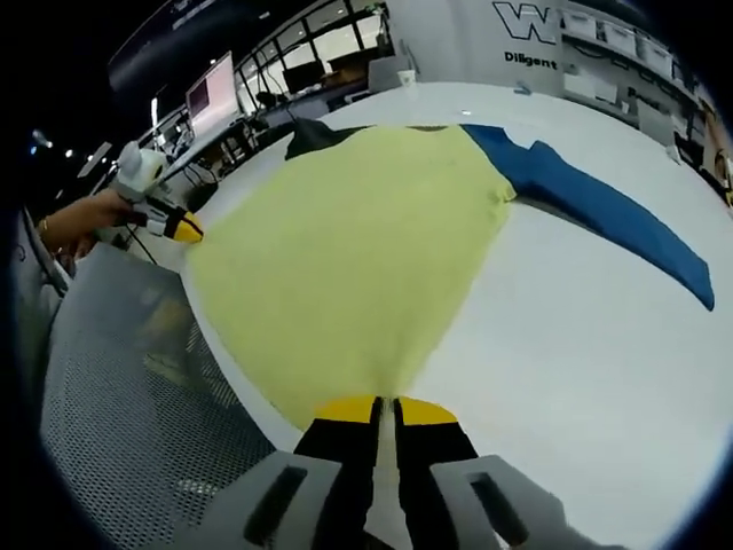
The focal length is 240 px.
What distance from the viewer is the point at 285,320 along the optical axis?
17.6cm

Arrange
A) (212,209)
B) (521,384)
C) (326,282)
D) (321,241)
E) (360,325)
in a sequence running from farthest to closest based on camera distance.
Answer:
(212,209)
(321,241)
(326,282)
(360,325)
(521,384)

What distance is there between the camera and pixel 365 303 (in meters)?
0.167

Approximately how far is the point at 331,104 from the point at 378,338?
2.351 meters

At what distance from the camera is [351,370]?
0.141 meters

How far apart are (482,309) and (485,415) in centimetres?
6.6

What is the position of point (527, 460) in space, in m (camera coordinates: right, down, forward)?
(0.078, 0.091, 0.084)

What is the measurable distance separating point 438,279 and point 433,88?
91.0 centimetres

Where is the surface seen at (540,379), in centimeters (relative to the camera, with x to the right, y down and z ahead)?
(9.2, 5.4, 10.9)

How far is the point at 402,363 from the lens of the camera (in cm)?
13.6

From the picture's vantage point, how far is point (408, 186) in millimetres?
240

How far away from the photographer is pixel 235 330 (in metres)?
0.186

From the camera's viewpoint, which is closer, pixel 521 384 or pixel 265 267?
pixel 521 384

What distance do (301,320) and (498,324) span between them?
0.136 m

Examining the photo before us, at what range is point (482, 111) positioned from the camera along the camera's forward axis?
0.400 meters

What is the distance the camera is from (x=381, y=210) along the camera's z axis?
0.225m

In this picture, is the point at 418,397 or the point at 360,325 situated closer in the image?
the point at 418,397

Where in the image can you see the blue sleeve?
(607,212)
